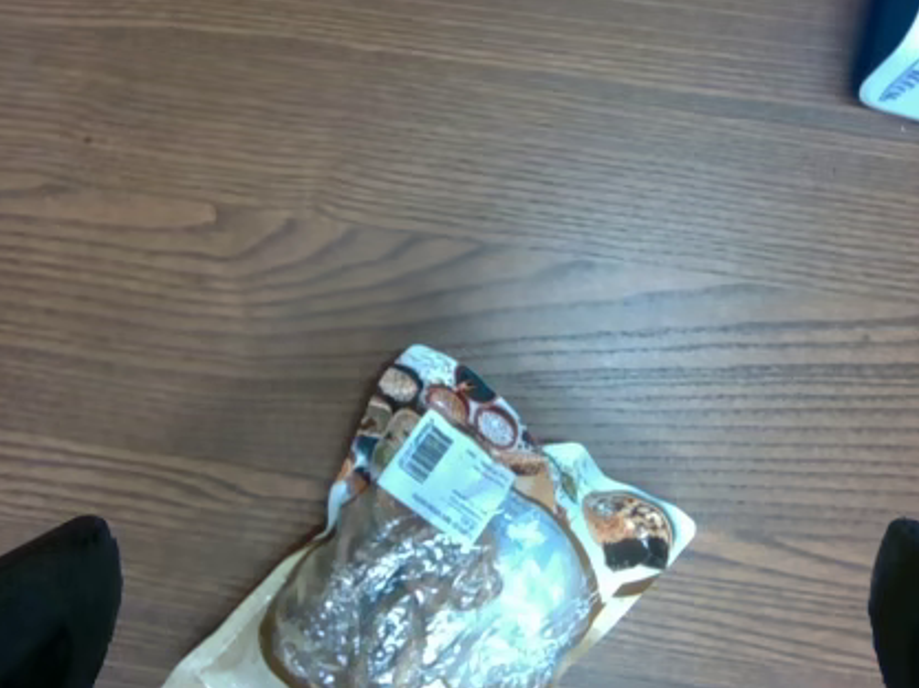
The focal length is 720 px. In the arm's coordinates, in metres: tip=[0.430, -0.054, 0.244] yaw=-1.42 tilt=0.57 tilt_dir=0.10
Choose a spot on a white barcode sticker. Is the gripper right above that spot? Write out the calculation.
White barcode sticker: at (446, 479)
Going straight down, the gripper lands at: (468, 439)
Gap right in the image ≈ -0.010 m
Gap up in the image ≈ -0.018 m
Image right, in the arm's axes = (cos(yaw), sin(yaw)) = (cos(-1.42), sin(-1.42)) = (0.150, -0.989)
Image up, in the arm's axes = (-sin(yaw), cos(yaw)) = (0.989, 0.150)
Move = gap right * image right + gap up * image up = -0.010 * (0.150, -0.989) + (-0.018) * (0.989, 0.150) = (-0.019, 0.007) m
New position = tip + move = (0.430, -0.054) + (-0.019, 0.007) = (0.411, -0.047) m
Distance to move = sqrt((-0.019)^2 + 0.007^2) = 0.02025 m
Lined up (within 0.02 m)? 0.02025 >= 0.02, so no
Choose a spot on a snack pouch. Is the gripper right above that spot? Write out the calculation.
Snack pouch: at (485, 556)
Going straight down, the gripper lands at: (468, 439)
Gap right in the image ≈ 0.008 m
Gap up in the image ≈ -0.049 m
Image right, in the arm's axes = (cos(yaw), sin(yaw)) = (cos(-1.42), sin(-1.42)) = (0.150, -0.989)
Image up, in the arm's axes = (-sin(yaw), cos(yaw)) = (0.989, 0.150)
Move = gap right * image right + gap up * image up = 0.008 * (0.150, -0.989) + (-0.049) * (0.989, 0.150) = (-0.047, -0.015) m
New position = tip + move = (0.430, -0.054) + (-0.047, -0.015) = (0.383, -0.069) m
Distance to move = sqrt((-0.047)^2 + (-0.015)^2) = 0.049 m
Lined up (within 0.02 m)? 0.049 >= 0.02, so no
